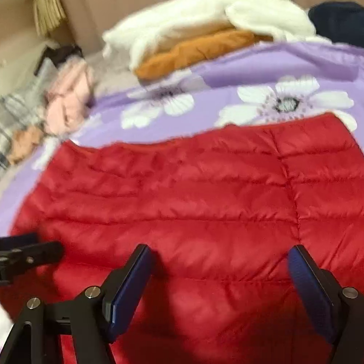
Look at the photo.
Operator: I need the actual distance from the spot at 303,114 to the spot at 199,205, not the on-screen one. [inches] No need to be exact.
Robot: It comes to 10in.
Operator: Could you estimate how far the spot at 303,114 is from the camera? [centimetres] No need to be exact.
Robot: About 29cm.
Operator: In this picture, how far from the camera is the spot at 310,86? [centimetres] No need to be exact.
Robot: 35cm from the camera.
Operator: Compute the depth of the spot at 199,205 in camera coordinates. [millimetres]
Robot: That's 134mm.
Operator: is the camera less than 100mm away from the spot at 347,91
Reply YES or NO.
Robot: NO
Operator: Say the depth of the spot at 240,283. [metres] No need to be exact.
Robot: The spot at 240,283 sits about 0.11m away.
